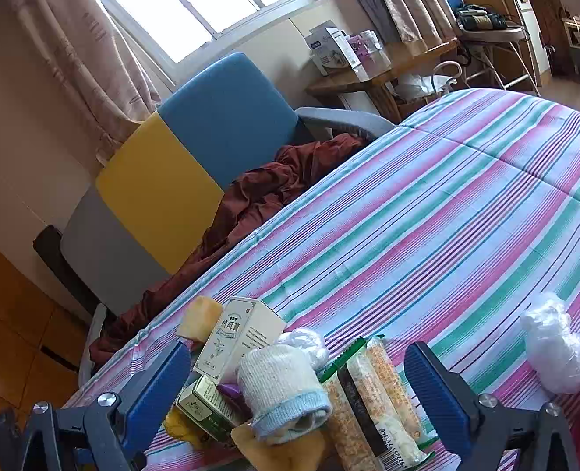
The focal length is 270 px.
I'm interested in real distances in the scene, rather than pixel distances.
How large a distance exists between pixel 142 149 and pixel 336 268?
2.890 feet

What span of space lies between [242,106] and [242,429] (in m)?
0.932

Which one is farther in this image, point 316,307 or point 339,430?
point 316,307

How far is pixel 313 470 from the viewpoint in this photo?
132 millimetres

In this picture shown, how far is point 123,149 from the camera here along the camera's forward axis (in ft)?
2.773

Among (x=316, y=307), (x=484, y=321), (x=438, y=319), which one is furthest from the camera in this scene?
(x=316, y=307)

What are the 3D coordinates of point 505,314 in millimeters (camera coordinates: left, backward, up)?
(-173, -157, -58)

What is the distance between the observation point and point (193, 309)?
35.4 centimetres

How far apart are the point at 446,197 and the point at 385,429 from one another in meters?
0.261

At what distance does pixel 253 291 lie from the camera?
1.190 feet

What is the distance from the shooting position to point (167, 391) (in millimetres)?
80

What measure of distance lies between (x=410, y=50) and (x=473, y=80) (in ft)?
2.862

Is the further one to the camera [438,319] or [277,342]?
[277,342]

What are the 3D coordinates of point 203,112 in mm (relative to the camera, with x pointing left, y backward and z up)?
(302, -849, 440)

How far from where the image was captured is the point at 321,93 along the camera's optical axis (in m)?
0.993

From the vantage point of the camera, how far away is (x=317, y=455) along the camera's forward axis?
137mm

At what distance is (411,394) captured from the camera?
0.163 meters

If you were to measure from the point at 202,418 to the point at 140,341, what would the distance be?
1.173ft

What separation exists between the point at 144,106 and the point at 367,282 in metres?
1.101

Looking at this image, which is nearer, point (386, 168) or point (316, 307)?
point (316, 307)

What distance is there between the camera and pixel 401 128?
0.442 meters

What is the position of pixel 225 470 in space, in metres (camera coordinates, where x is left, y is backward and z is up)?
(0.068, -0.186, -0.232)

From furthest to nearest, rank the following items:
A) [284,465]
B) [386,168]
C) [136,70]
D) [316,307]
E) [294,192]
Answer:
[136,70] > [294,192] > [386,168] > [316,307] > [284,465]
